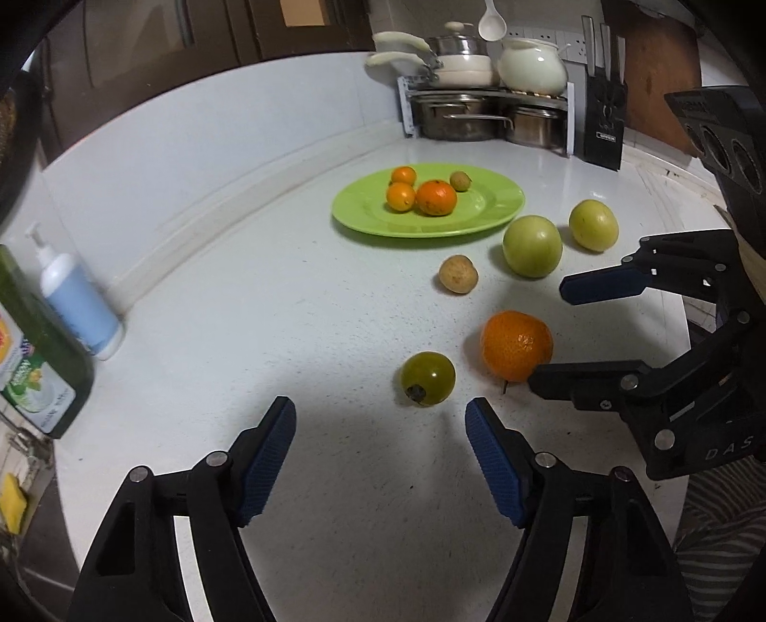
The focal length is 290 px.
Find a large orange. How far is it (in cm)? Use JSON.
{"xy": [517, 342], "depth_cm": 13.2}
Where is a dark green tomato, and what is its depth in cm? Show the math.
Position in the image: (426, 372)
Edge pixels: (400, 378), (455, 378)
Apparent size = 455 - 400 = 55 px
Real size ~ 2.8 cm
Depth = focal length * real size / apparent size = 290 * 2.8 / 55 = 14.8 cm
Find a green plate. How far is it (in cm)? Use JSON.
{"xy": [493, 199], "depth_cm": 29.3}
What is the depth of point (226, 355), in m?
0.206
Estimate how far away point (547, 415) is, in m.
0.135
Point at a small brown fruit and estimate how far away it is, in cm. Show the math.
Position in the image: (458, 275)
Edge pixels: (444, 261), (472, 288)
Apparent size = sqrt((472 - 444)**2 + (288 - 261)**2) = 39 px
Real size ~ 2.7 cm
Depth = focal length * real size / apparent size = 290 * 2.7 / 39 = 20.1 cm
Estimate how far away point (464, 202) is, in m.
0.307
